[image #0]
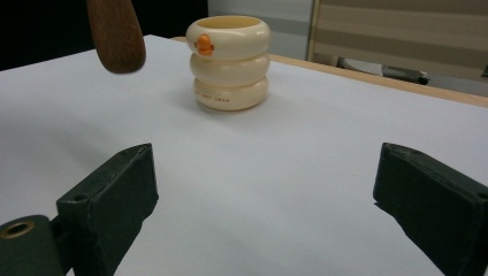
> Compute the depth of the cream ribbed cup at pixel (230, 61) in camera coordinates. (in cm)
28.8 centimeters.
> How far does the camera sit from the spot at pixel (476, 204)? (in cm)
6.1 centimeters.
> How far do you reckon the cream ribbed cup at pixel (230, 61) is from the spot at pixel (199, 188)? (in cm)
15.1 centimeters.
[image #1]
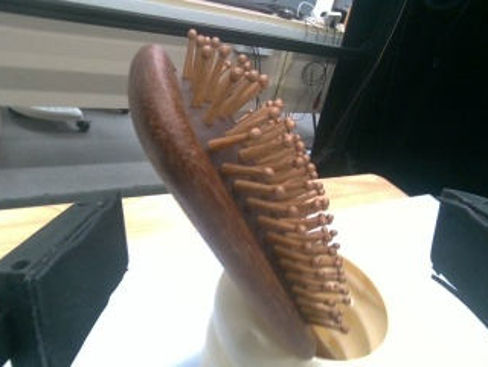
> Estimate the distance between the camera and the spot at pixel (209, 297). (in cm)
27.5 centimeters.
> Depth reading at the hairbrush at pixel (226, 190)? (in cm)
8.3 centimeters.
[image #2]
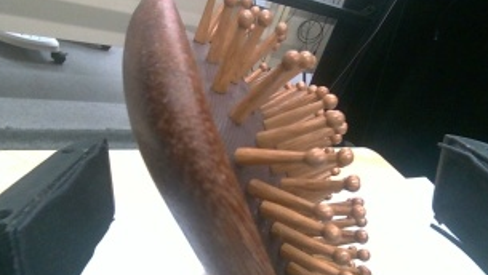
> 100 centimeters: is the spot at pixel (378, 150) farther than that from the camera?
Yes.
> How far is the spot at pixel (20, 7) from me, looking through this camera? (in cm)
105.2 centimeters.
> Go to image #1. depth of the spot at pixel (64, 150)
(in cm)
151.8 centimeters.
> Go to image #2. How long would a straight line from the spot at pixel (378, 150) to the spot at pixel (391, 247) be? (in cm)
124.4 centimeters.
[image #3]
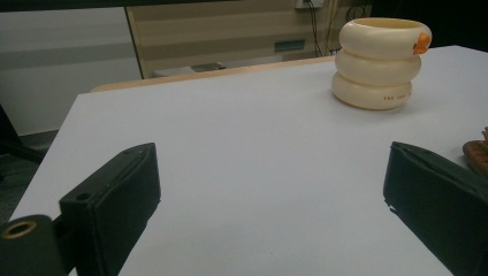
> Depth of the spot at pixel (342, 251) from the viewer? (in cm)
15.9 centimeters.
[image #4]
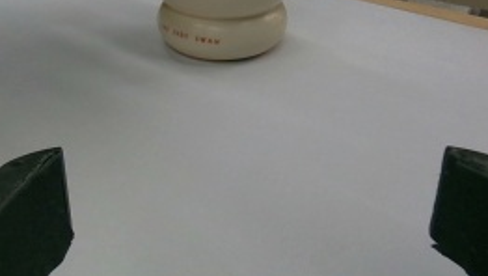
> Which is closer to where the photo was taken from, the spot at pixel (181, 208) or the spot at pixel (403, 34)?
The spot at pixel (181, 208).
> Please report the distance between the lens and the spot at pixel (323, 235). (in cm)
18.1 centimeters.
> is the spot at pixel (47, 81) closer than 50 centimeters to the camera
Yes.
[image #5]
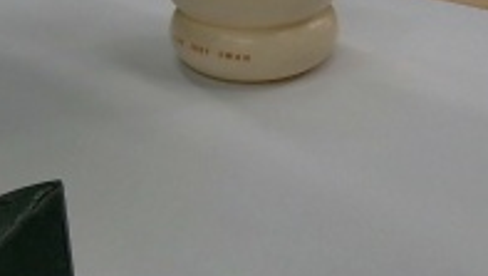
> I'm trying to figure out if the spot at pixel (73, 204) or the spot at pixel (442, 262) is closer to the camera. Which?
The spot at pixel (442, 262).
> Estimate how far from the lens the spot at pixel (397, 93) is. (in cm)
30.5 centimeters.
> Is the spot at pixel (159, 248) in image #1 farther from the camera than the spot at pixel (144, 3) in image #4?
No.
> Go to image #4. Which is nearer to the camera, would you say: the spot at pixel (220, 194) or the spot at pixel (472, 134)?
The spot at pixel (220, 194).
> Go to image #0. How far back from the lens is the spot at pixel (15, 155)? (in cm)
25.6 centimeters.
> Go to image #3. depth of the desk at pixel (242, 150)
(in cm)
25.3 centimeters.
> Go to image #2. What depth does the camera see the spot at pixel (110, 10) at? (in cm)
117.3 centimeters.
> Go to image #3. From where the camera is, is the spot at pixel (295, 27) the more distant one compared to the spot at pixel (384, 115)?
Yes.
